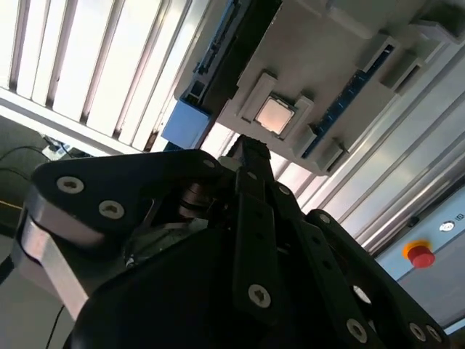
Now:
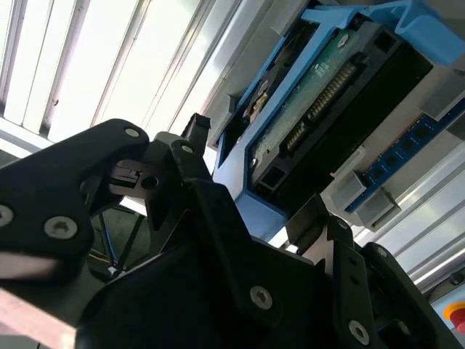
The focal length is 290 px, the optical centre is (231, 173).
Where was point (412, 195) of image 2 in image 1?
[364, 144]
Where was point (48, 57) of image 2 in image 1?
[49, 40]
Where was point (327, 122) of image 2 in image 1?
[224, 45]
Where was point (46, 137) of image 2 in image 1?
[51, 109]
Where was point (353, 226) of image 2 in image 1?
[317, 177]
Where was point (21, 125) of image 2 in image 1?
[30, 99]
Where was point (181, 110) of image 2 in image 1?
[159, 79]
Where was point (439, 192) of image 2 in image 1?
[387, 141]
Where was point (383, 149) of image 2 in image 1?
[330, 103]
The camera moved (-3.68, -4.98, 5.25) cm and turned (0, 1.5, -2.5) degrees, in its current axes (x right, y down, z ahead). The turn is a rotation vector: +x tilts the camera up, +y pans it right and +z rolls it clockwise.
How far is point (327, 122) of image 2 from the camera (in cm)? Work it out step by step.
Same point in image 1: (224, 45)
Lens distortion: small
Without the rotation = (224, 45) rotated by (0, -1.5, 2.5) degrees = (222, 45)
Shift in x = 222 − 327 = -105 px
Pixels from centre = 222 − 231 = -9 px
Depth = (focal length × move right − pixels from centre × move ahead) ÷ shift = (290 × (-3.68) − (-9) × 5.25) ÷ (-105) = (-1067.2 − (-47.25)) ÷ (-105) = -1019.95 ÷ (-105) = 9.7 cm
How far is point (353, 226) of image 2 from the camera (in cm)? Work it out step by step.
Same point in image 1: (317, 177)
Lens distortion: small
Without the rotation = (317, 177) rotated by (0, -1.5, 2.5) degrees = (309, 181)
Shift in y = 181 − 226 = -45 px
Pixels from centre = 181 − 173 = 8 px
Depth = (focal length × move down − pixels from centre × move ahead) ÷ shift = (290 × (-4.98) − 8 × 5.25) ÷ (-45) = (-1444.2 − 42) ÷ (-45) = -1486.2 ÷ (-45) = 33.0 cm
